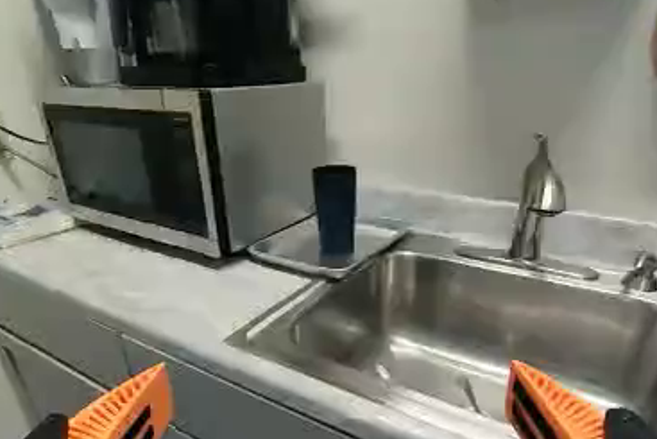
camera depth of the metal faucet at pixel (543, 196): 59.1 cm.
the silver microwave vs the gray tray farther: The gray tray.
